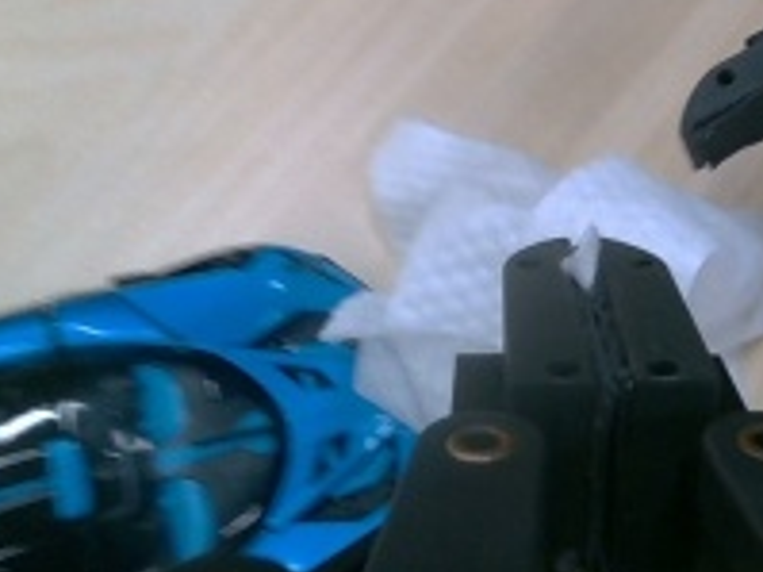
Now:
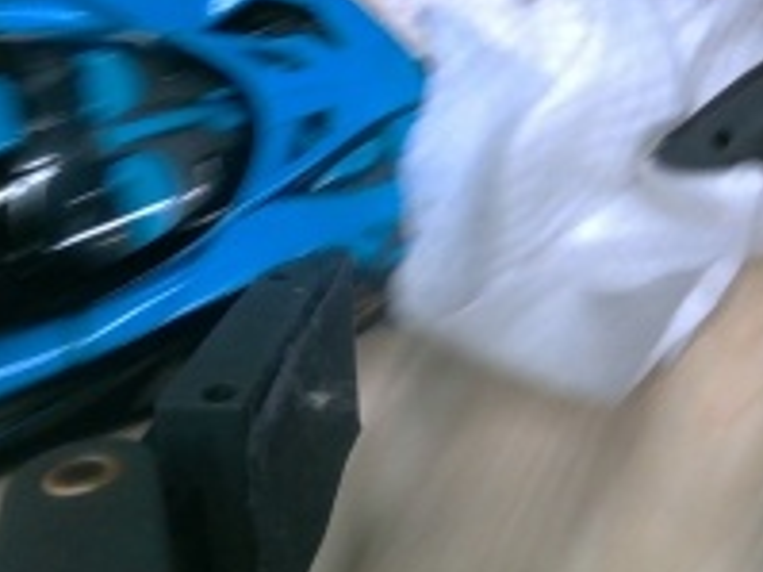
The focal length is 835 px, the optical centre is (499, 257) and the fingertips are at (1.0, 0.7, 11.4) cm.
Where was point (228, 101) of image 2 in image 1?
[263, 424]
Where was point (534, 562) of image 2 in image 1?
out of view
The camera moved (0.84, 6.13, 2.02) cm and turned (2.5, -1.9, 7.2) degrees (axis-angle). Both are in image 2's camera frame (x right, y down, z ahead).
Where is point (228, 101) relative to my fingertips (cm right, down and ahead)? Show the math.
In image 1: (263, 424)
Lens distortion: small
Without the rotation = (263, 424) rotated by (-2.5, 1.9, -7.2) degrees = (315, 487)
Disparity in y = 487 - 101 = 386 px
Pixels from centre = 487 - 257 = 230 px
Depth = (focal length × move down - pixels from centre × move ahead) / disparity = (835 × 6.13 - 230 × 2.02) / 386 = (5118.55 - 464.6) / 386 = 4653.95 / 386 = 12.1 cm
Right of the camera = (x - centre x) × depth / focal length = (228 - 499) × 12.1 / 835 = -3.9 cm
Down from the camera = (y - centre y) × depth / focal length = (101 - 257) × 12.1 / 835 = -2.3 cm
Offset = (right, down, depth) - fingertips = (-3.9, -2.3, 12.1) - (1.0, 0.7, 11.4) = (-4.9, -3.0, 0.7) cm
Between the fingers? no
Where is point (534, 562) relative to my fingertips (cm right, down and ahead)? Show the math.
In image 1: out of view, so can't triangulate
Depth by eye ≈ 12.3 cm
Right of the camera = (x - centre x) × depth / focal length = (534 - 499) × 12.3 / 835 = 0.5 cm
Down from the camera = (y - centre y) × depth / focal length = (562 - 257) × 12.3 / 835 = 4.5 cm
Offset = (right, down, depth) - fingertips = (0.5, 4.5, 12.3) - (1.0, 0.7, 11.4) = (-0.5, 3.8, 0.9) cm
Between the fingers? no
